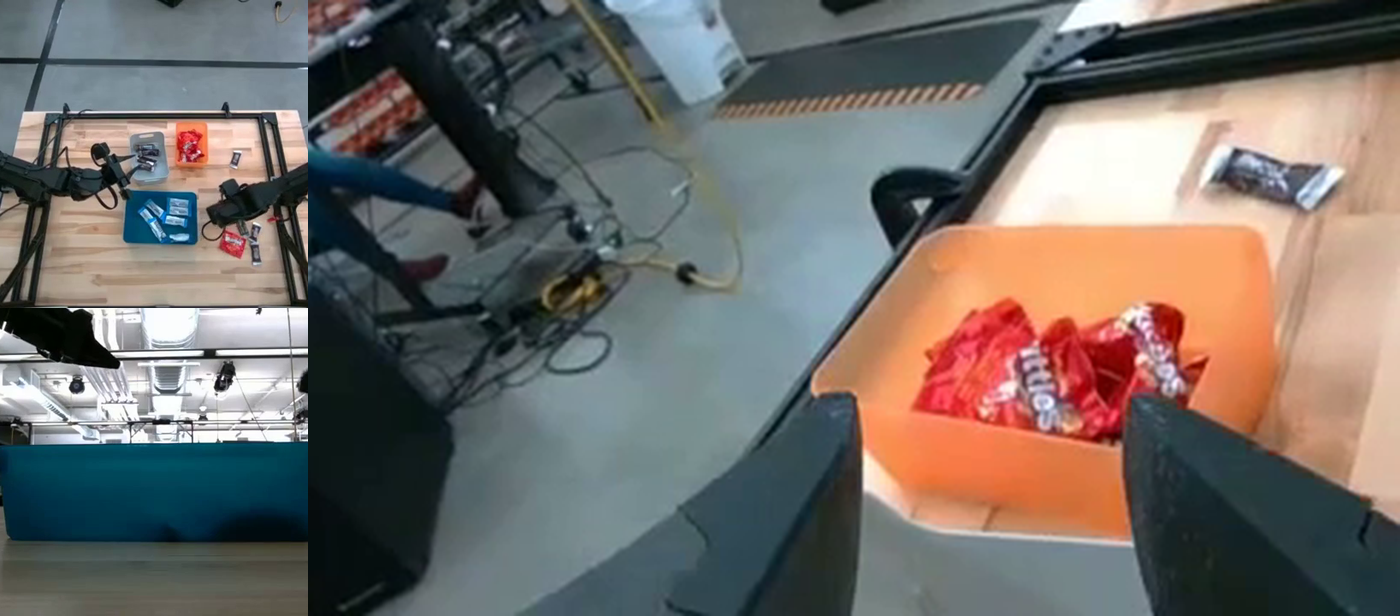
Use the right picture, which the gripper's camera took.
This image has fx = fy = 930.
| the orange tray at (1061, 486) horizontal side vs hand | right |
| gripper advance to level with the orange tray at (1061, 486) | 0.208m |
